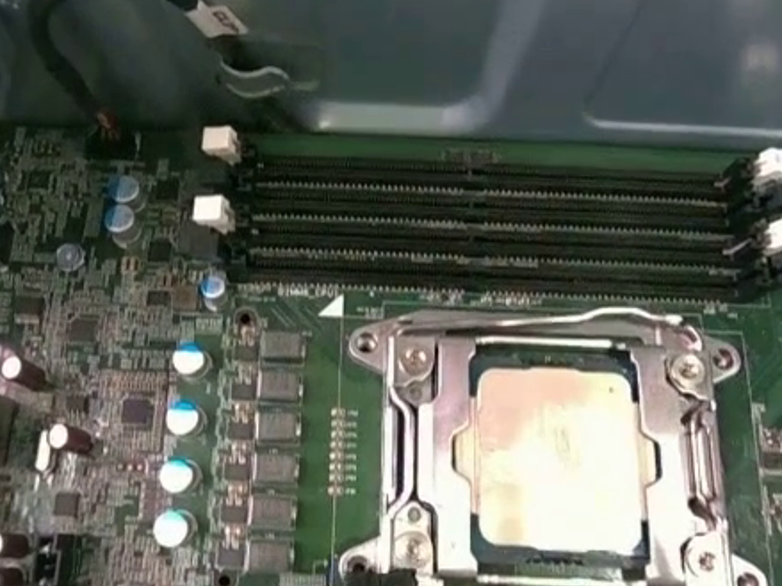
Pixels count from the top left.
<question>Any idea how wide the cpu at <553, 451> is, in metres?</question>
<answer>approx. 0.05 metres</answer>
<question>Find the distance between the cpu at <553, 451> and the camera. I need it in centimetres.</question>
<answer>approx. 17 centimetres</answer>
